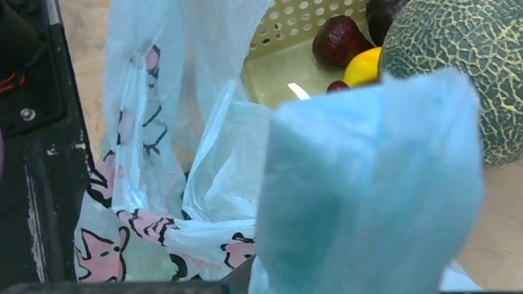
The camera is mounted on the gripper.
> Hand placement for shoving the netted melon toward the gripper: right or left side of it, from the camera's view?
right
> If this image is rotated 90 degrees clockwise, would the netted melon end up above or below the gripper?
below
